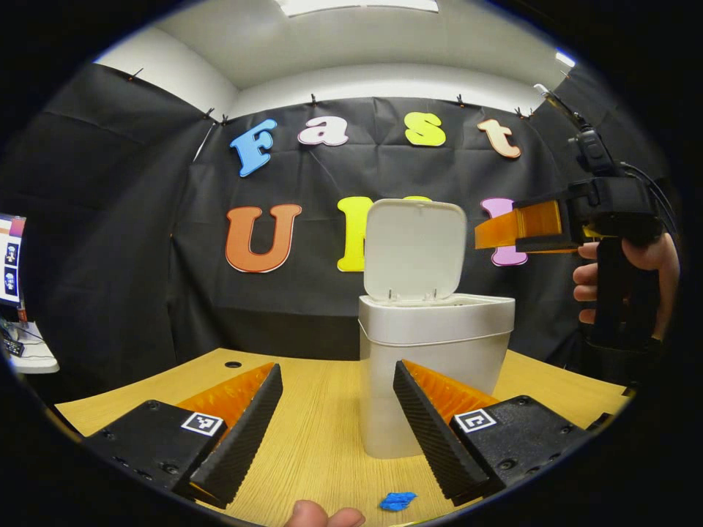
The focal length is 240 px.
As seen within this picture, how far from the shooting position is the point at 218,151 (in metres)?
0.86

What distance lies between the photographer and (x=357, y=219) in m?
0.82

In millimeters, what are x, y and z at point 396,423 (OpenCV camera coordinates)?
(56, 214, 212)

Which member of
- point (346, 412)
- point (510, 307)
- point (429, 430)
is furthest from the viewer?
point (346, 412)

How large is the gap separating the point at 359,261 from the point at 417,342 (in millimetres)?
590

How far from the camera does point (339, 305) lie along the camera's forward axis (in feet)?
2.47

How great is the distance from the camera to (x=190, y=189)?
0.78 metres

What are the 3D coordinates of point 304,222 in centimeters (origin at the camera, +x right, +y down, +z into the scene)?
(-17.0, -17.1, 82.3)

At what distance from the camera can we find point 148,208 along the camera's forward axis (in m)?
0.61

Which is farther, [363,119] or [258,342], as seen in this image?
[363,119]

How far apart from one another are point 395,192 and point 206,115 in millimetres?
1079

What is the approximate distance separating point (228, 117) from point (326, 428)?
1541 mm

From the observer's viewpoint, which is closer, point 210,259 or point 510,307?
point 510,307

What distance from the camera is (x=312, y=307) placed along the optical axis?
2.467 ft

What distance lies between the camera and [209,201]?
31.90 inches

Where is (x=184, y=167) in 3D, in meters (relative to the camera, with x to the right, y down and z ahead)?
(-0.729, -0.493, 0.758)

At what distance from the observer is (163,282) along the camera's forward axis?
0.68 meters

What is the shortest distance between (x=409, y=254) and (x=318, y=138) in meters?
0.79

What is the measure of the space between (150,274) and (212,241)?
29.4 centimetres

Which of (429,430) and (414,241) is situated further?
(414,241)

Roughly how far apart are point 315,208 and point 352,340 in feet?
1.80

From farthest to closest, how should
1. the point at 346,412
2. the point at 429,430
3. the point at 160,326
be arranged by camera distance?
the point at 160,326 → the point at 346,412 → the point at 429,430

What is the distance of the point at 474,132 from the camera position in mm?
804
